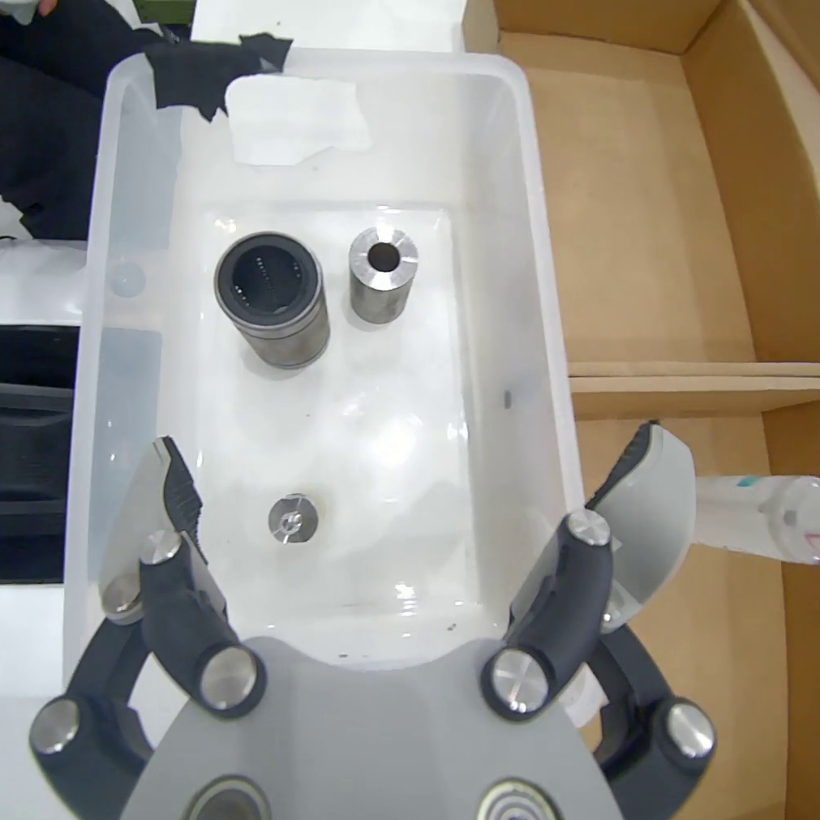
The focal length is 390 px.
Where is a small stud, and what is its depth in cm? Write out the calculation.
Position in the image: (295, 520)
Endpoints: (268, 519), (318, 519)
Size in pixels = 318 - 268 = 50 px
Physical size ≈ 2.5 cm
Distance from the camera = focal length * physical size / size in pixels = 390 * 2.5 / 50 = 19.5 cm
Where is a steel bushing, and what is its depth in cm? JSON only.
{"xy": [380, 280], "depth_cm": 20.7}
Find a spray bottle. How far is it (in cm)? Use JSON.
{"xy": [779, 516], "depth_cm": 15.6}
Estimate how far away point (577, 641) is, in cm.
6.7
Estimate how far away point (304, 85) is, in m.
0.182
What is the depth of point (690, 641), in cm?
23.4
